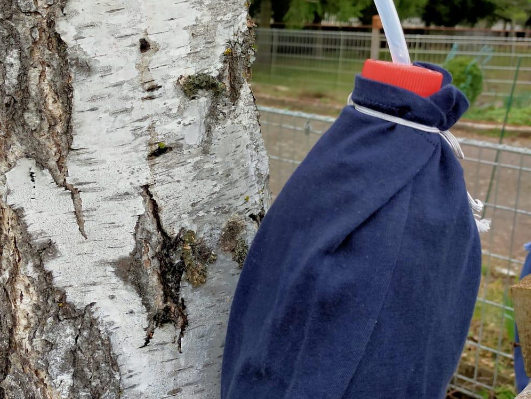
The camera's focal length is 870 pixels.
For my depth test, please say which of point (192, 371) and the red bottle cap is the farther object.
Answer: That would be point (192, 371).
What's the range from the camera to the white drawstring cord? (in centimeters) No need to be exact.
Answer: That's 39 cm.
What depth would a depth sensor at the camera report for point (59, 265)? (in centimeters) No need to be exact.
Answer: Point (59, 265) sits about 42 cm away.
So how far away from us is point (224, 41) in this picture? (in centimeters) No need to be exact.
Answer: Approximately 43 cm.
Let me know the depth of point (155, 180). (in centimeters) No need to be exact.
Answer: Roughly 42 cm.
How long would a straight line from the red bottle cap seen at (404, 76) to the white drawstring cord seen at (445, 136) be? (in centimeters) No need to be exact.
Answer: Straight line: 4 cm.
